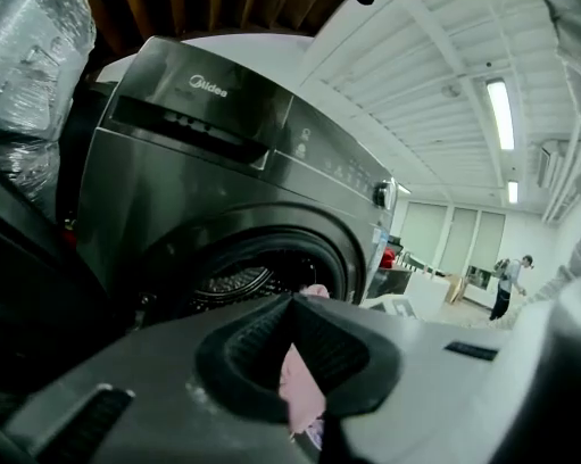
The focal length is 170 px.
How much more depth does point column 415, row 160 have than point column 285, row 68? Answer: 1.73 m
Compare point column 440, row 148 with point column 254, row 229: which one is closer to the camera? Answer: Point column 254, row 229
how about point column 208, row 217, is it farther than 0.44 m from the camera
Return a boolean. Answer: False
